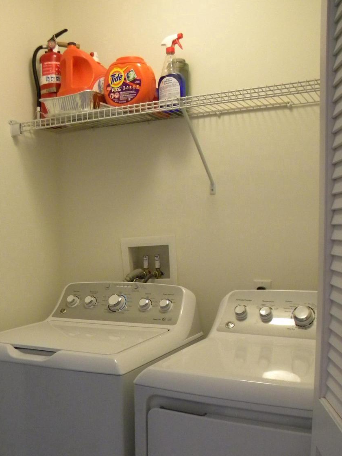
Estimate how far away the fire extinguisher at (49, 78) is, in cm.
219.0
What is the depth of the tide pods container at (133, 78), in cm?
197.8
